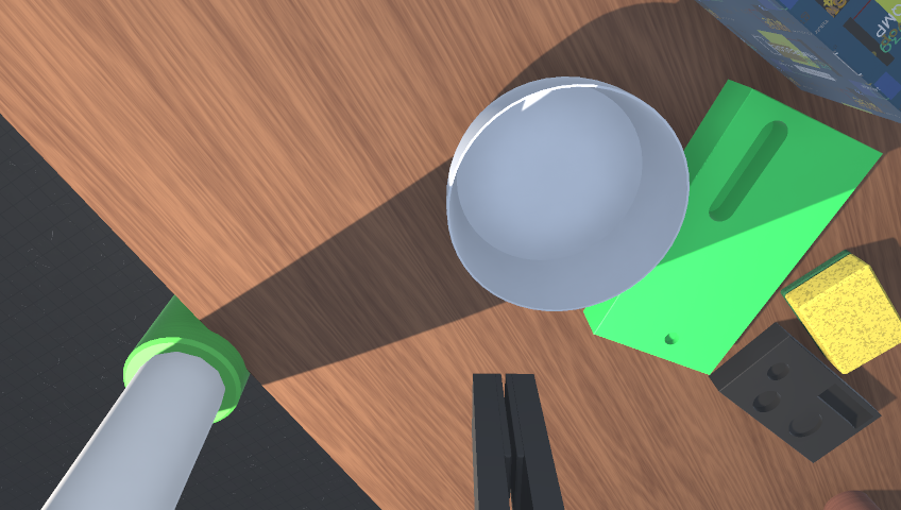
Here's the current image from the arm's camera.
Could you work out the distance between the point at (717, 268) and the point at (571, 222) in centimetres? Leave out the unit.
10.9
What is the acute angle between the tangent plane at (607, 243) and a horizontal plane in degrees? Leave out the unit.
71
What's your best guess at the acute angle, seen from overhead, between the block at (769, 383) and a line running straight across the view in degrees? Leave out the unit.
39
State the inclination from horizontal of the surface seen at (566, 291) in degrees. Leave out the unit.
86
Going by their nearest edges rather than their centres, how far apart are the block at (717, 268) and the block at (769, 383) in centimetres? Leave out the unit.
3.2
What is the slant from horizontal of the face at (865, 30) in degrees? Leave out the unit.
0
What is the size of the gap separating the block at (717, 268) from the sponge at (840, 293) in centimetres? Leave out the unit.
3.2
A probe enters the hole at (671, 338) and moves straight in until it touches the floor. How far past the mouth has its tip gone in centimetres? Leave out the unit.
0.5
